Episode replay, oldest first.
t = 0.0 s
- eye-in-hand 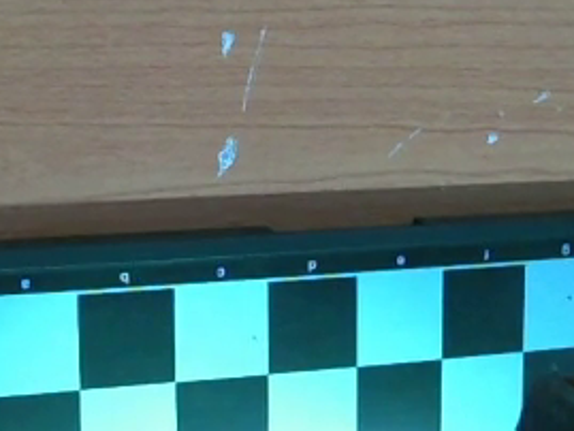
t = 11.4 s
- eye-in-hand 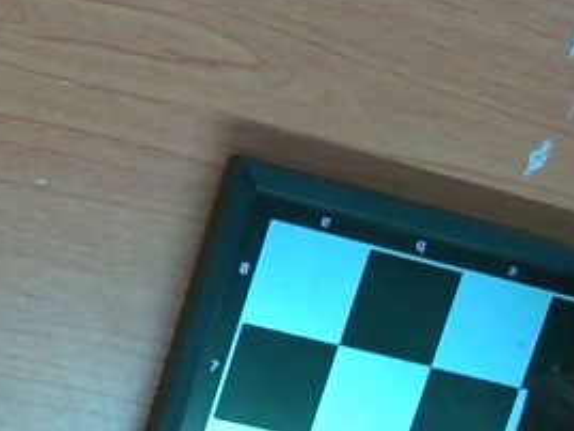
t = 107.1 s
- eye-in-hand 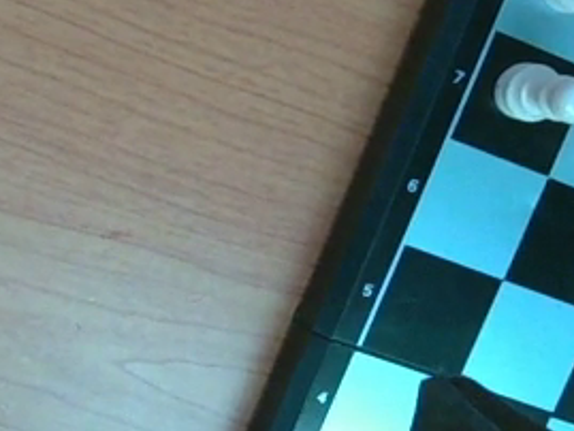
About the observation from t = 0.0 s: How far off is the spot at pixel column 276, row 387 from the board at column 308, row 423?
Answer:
They're about 0.7 in apart.
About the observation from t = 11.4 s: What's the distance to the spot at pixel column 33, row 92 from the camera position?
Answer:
I'd estimate 9.4 in.
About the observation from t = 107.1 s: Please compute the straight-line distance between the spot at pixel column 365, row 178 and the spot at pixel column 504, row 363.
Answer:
roughly 2.7 in
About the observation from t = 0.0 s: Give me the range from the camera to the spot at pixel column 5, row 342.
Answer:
Approximately 10.1 in.
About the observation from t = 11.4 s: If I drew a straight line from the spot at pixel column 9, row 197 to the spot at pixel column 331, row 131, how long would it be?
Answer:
Close to 4.0 in.
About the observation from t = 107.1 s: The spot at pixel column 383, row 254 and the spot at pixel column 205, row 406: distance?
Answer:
Approximately 2.7 in.
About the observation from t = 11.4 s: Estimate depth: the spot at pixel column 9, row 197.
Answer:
Depth: 9.6 in.
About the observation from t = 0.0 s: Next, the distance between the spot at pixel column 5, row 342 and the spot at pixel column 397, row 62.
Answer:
Looks like 6.5 in.
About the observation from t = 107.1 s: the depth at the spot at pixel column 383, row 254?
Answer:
Roughly 9.5 in.
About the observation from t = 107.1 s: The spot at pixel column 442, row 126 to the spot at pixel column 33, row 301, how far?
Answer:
That's roughly 4.9 in.
